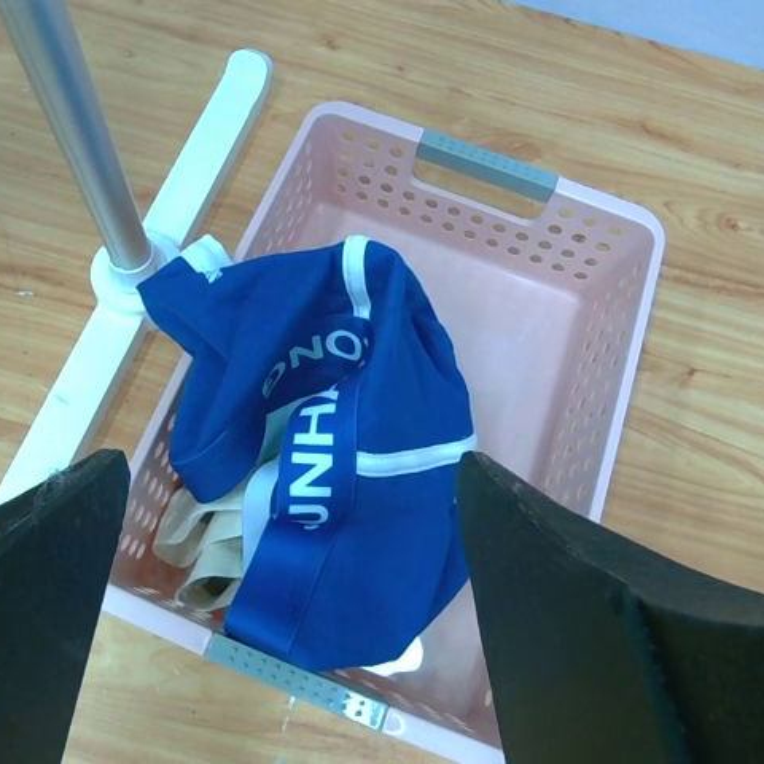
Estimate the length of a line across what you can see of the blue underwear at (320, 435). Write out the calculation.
True size ≈ 18.1 cm
Edges: (287, 254), (363, 664)
Apparent size = √((363 - 287)² + (664 - 254)²) = 417 px
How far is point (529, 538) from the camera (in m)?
0.10
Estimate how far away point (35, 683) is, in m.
0.10
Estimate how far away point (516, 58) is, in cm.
51.5
